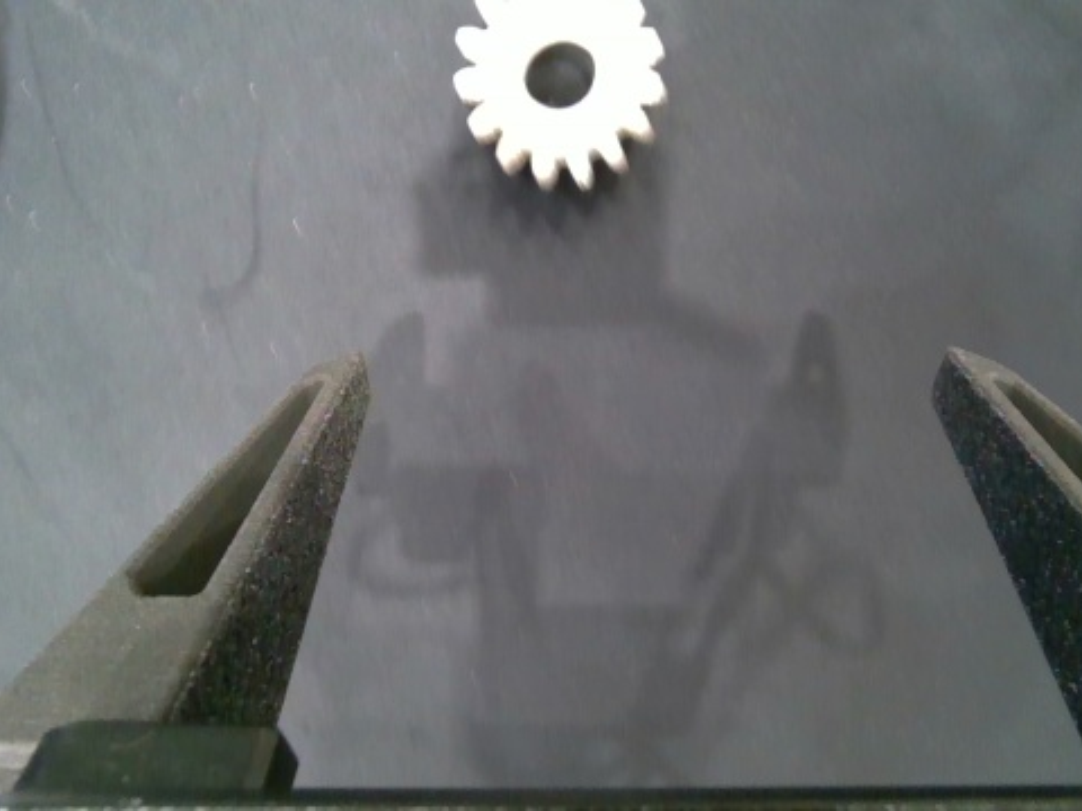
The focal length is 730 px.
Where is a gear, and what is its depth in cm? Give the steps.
Location: (557, 125)
Edges: (460, 95), (663, 95)
Span in the image = 663 - 460 = 203 px
Real span ≈ 4.1 cm
Depth = focal length * real span / span in the image = 730 * 4.1 / 203 = 14.7 cm
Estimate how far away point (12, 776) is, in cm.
6.2
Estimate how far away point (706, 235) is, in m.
0.18
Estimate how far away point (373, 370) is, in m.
0.19
